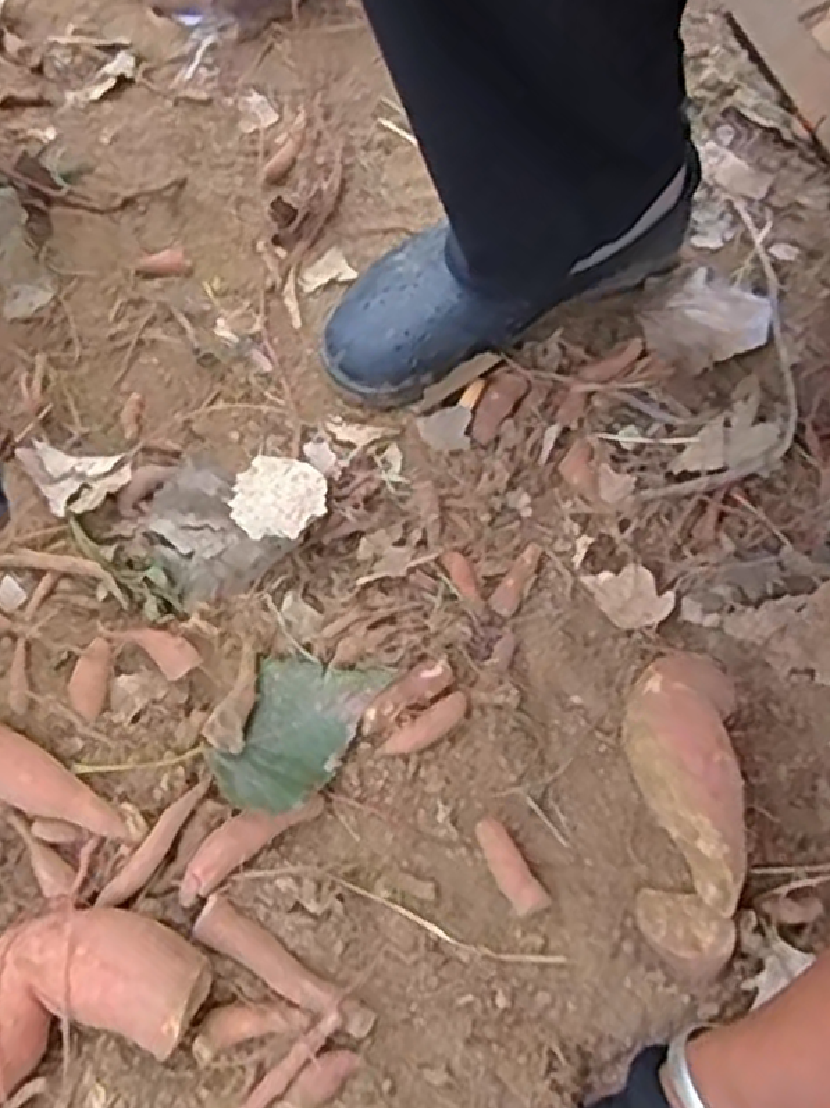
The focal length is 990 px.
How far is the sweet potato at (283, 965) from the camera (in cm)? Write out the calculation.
Opposite edges: (201, 908), (365, 1036)
Actual size: about 7.8 cm
Apparent size = sqrt((365 - 201)^2 + (1036 - 908)^2) = 208 px
Depth = focal length * actual size / apparent size = 990 * 7.8 / 208 = 37.1 cm
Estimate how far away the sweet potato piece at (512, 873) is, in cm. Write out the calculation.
Opposite edges: (478, 821), (538, 913)
Actual size: about 4.5 cm
Apparent size = sqrt((538 - 478)^2 + (913 - 821)^2) = 110 px
Depth = focal length * actual size / apparent size = 990 * 4.5 / 110 = 40.5 cm
